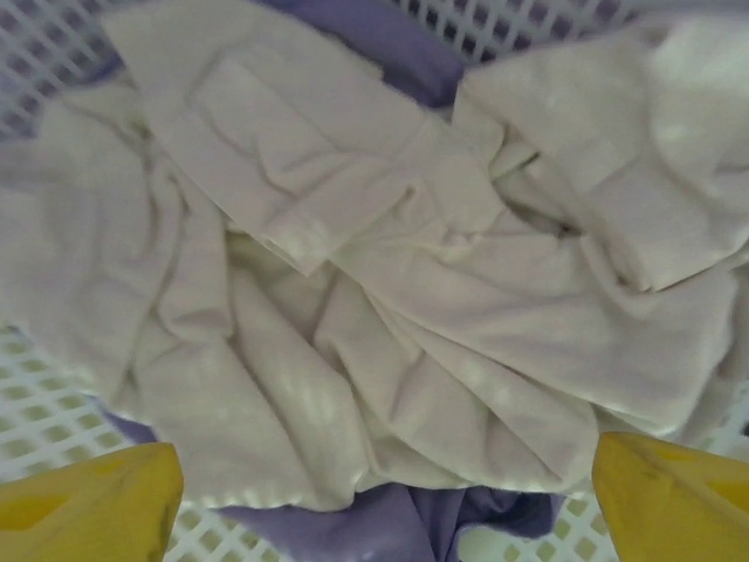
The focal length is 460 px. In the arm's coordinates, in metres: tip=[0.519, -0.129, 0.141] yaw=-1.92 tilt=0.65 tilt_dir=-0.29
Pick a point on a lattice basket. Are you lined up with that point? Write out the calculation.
Lattice basket: pixel (35, 404)
Going straight down, the gripper lands at: (396, 422)
Error right in the image ≈ -0.125 m
Error up in the image ≈ 0.011 m
Image right, in the arm's axes = (cos(yaw), sin(yaw)) = (cos(-1.92), sin(-1.92)) = (-0.342, -0.940)
Image up, in the arm's axes = (-sin(yaw), cos(yaw)) = (0.940, -0.342)
Move = error right * image right + error up * image up = -0.125 * (-0.342, -0.940) + 0.011 * (0.940, -0.342) = (0.053, 0.114) m
New position = tip + move = (0.519, -0.129) + (0.053, 0.114) = (0.572, -0.015) m
Distance to move = sqrt(0.053^2 + 0.114^2) = 0.126 m
Lined up (within 0.02 m)? 0.126 >= 0.02, so no
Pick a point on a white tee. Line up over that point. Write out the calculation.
White tee: pixel (350, 293)
Going straight down, the gripper lands at: (396, 422)
Error right in the image ≈ -0.017 m
Error up in the image ≈ 0.051 m
Image right, in the arm's axes = (cos(yaw), sin(yaw)) = (cos(-1.92), sin(-1.92)) = (-0.342, -0.940)
Image up, in the arm's axes = (-sin(yaw), cos(yaw)) = (0.940, -0.342)
Move = error right * image right + error up * image up = -0.017 * (-0.342, -0.940) + 0.051 * (0.940, -0.342) = (0.054, -0.001) m
New position = tip + move = (0.519, -0.129) + (0.054, -0.001) = (0.573, -0.130) m
Distance to move = sqrt(0.054^2 + (-0.001)^2) = 0.054 m
Lined up before moving (within 0.02 m)? 0.054 >= 0.02, so no
